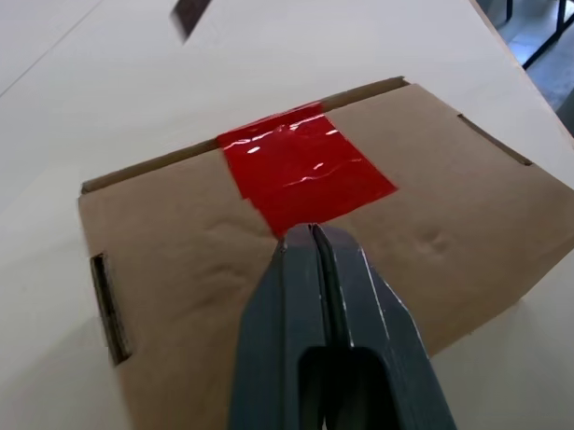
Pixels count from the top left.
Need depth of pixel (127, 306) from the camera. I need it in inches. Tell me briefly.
Its depth is about 3.8 in.

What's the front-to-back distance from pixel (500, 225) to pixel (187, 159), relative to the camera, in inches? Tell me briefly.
Around 1.0 in deeper.

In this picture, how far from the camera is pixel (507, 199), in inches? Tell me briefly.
Depth: 4.7 in.

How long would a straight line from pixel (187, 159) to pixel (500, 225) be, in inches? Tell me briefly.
It comes to 4.3 in.

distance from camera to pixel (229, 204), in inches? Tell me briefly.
Estimated at 4.7 in.

